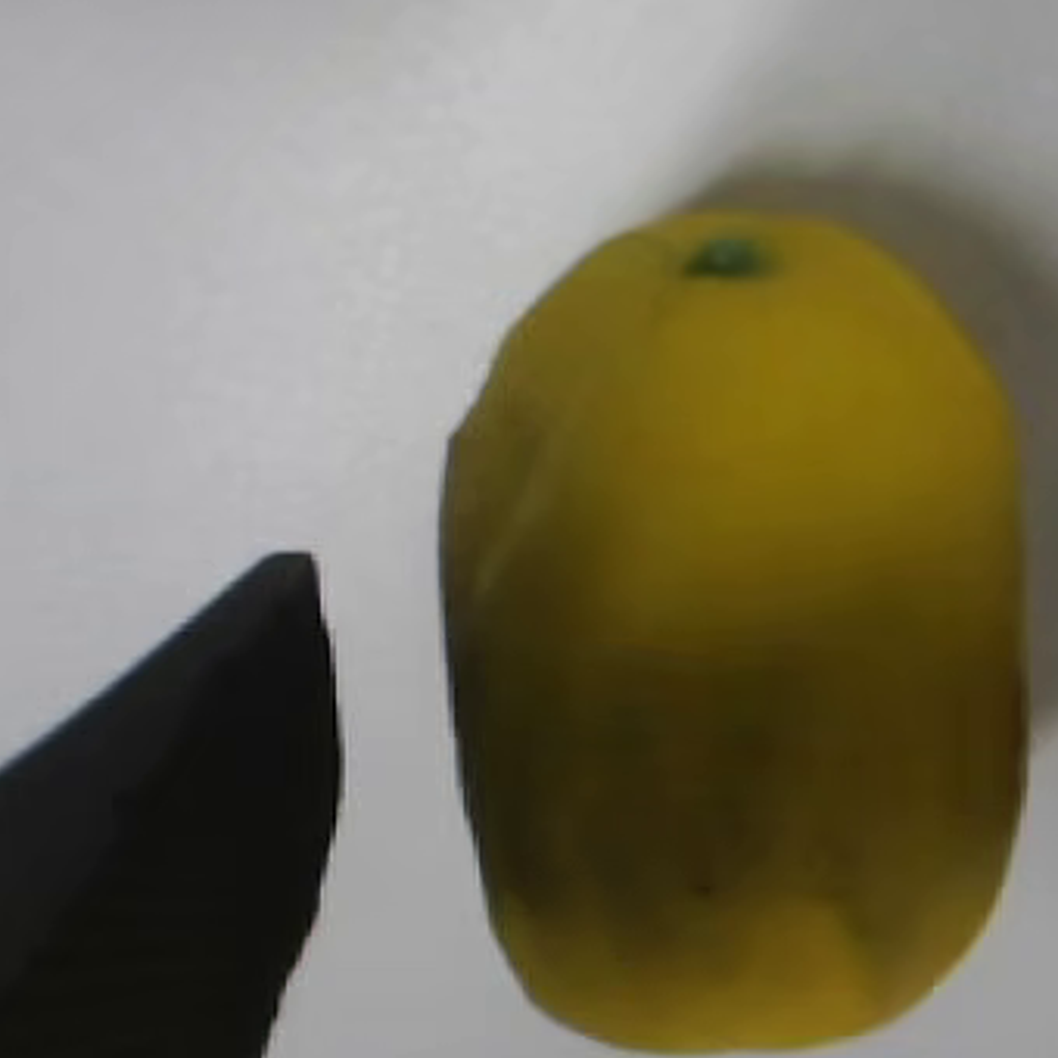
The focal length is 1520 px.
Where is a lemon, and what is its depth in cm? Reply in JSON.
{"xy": [735, 639], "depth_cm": 9.9}
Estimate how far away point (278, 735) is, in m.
0.10
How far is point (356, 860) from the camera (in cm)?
17.5
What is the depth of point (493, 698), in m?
0.11
